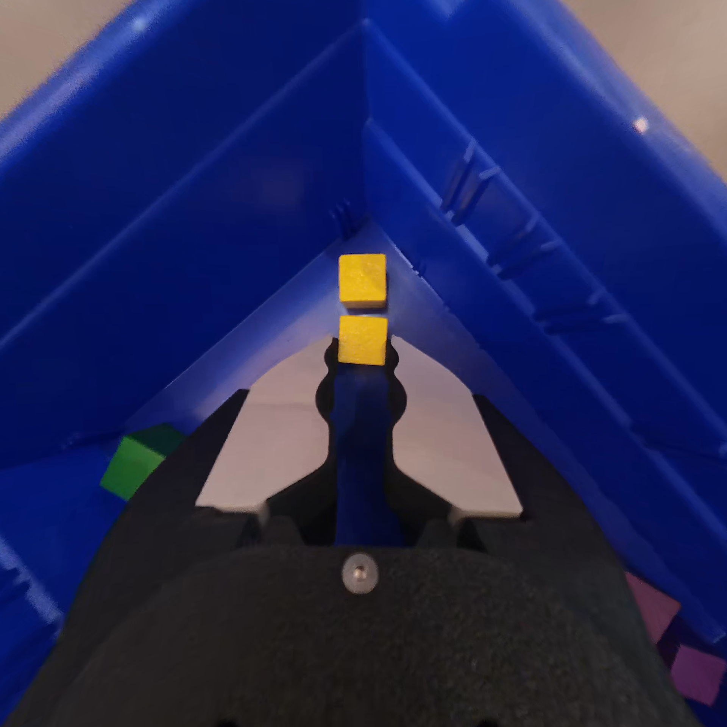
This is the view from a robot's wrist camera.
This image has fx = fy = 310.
Compute the norm of the vector from the yellow cube at (362, 339) to the green cube at (131, 466).
A) 51.1 cm B) 11.3 cm C) 5.3 cm D) 24.0 cm
Answer:
B) 11.3 cm
How far into the scene is pixel (31, 414), counting from the camera?
A) 6.6 cm B) 10.8 cm
Answer:
B) 10.8 cm
What is the distance between the camera and the green cube at (131, 466)?
A) 9.1 cm B) 13.1 cm
Answer:
B) 13.1 cm
Please identify which of the blue box at (197, 244) and the yellow cube at (362, 339) is nearest the camera.
A) the blue box B) the yellow cube
Answer:
A) the blue box
Depth-wise, pixel (582, 273) or pixel (428, 228): which comes first?
A) pixel (428, 228) B) pixel (582, 273)
Answer:
B) pixel (582, 273)
Could you check which is nearer to the camera, pixel (585, 364) or pixel (261, 262)?
A) pixel (585, 364) B) pixel (261, 262)
Answer:
A) pixel (585, 364)
How far is pixel (264, 278) from me, looking through this camera?
A) 4.8 cm B) 13.7 cm C) 6.8 cm D) 9.6 cm
Answer:
B) 13.7 cm
Find the distance between pixel (140, 344) and the camera.
A) 6.1 cm B) 11.7 cm
Answer:
B) 11.7 cm
